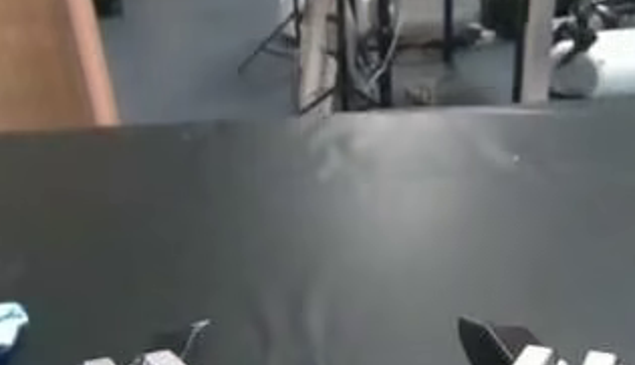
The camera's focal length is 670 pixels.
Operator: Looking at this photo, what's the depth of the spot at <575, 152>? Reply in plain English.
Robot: The estimated depth of the spot at <575, 152> from the camera is 20.7 in.
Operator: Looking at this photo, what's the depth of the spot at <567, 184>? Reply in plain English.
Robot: The estimated depth of the spot at <567, 184> from the camera is 18.9 in.
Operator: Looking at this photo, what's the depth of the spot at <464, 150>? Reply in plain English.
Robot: The estimated depth of the spot at <464, 150> from the camera is 21.3 in.
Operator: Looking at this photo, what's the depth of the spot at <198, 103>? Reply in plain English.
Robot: The estimated depth of the spot at <198, 103> from the camera is 123.5 in.
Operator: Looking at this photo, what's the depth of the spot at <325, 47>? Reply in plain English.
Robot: The estimated depth of the spot at <325, 47> from the camera is 101.6 in.
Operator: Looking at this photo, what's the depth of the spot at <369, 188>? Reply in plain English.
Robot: The estimated depth of the spot at <369, 188> from the camera is 19.5 in.
